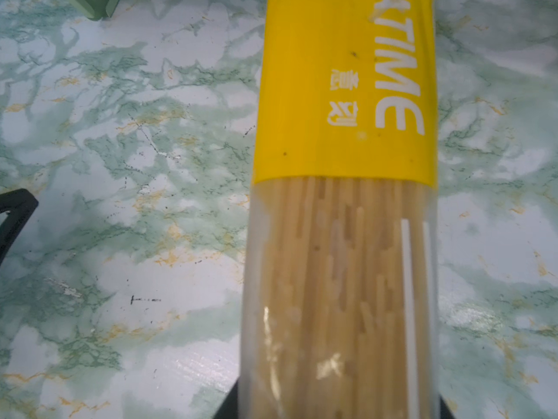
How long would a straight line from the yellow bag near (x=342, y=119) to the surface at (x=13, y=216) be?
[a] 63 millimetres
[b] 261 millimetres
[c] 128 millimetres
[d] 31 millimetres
b

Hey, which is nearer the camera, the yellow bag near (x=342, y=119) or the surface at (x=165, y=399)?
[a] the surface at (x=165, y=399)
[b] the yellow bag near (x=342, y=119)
b

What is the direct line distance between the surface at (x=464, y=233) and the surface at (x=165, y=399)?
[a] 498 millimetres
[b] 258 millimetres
b

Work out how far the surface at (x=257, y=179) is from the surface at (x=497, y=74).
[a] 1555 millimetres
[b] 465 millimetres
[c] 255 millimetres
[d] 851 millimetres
c

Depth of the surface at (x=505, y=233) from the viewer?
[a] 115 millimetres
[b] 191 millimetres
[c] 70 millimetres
b

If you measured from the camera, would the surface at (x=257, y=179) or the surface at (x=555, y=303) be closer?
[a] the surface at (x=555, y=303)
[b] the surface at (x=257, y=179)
b

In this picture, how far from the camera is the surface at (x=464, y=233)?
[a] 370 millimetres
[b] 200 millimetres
b

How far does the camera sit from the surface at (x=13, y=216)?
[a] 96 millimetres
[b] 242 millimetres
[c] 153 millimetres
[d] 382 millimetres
b

